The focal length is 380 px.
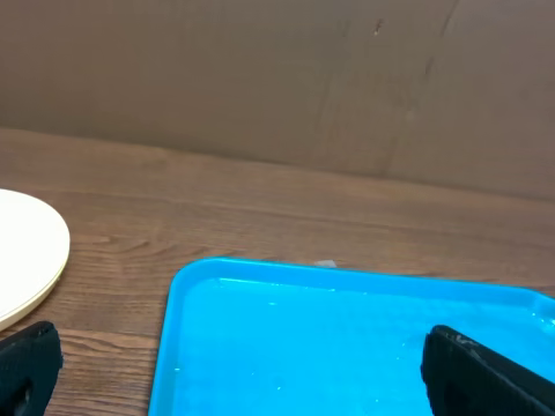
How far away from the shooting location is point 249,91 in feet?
1.870

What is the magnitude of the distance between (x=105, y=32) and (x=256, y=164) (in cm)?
29.0

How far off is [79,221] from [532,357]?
45.9 cm

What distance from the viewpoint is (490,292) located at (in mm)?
416

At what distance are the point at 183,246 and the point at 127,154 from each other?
0.781 feet

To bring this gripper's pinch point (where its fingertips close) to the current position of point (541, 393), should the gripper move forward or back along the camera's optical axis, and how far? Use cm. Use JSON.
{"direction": "back", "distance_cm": 2.8}

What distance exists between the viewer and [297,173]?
613mm

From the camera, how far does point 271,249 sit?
0.420 metres

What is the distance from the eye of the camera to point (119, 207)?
42.4 centimetres

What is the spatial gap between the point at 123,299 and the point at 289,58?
409 mm

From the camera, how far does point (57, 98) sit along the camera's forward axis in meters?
0.545

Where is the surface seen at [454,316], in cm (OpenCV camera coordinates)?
(17.3, 10.6, 38.4)

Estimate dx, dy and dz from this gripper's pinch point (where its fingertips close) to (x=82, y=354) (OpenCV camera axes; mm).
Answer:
(-130, 71, 161)

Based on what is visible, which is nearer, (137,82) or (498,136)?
(137,82)

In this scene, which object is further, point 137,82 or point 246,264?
point 137,82

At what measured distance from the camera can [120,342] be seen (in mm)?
272

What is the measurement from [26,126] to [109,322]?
44.9 cm

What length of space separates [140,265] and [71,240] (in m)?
0.078

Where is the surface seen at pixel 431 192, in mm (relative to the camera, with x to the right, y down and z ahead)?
(258, -26, 659)

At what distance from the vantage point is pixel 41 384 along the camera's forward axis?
0.267ft

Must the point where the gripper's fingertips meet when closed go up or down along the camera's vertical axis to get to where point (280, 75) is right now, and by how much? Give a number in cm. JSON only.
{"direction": "up", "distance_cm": 23.1}

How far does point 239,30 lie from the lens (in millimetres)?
520

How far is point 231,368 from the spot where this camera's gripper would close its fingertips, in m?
0.200

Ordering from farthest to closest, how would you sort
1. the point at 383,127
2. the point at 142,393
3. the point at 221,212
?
1. the point at 383,127
2. the point at 221,212
3. the point at 142,393

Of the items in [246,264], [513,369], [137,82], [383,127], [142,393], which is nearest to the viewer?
[513,369]

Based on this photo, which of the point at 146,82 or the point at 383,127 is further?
the point at 383,127

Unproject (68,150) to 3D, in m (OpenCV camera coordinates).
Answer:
(-0.302, -0.083, 0.516)
